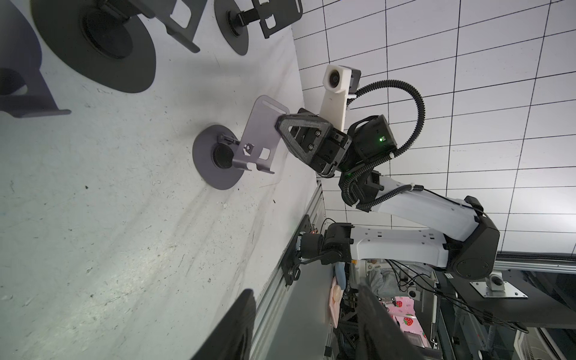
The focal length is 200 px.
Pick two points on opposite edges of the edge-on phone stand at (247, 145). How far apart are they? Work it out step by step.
True span ~ 11.5 cm
Endpoints: (200, 174), (275, 129)
Span in the image = sqrt((275 - 200)**2 + (174 - 129)**2) = 87 px
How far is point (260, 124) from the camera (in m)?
0.25
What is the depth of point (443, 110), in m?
0.58
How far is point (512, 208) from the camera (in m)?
0.61
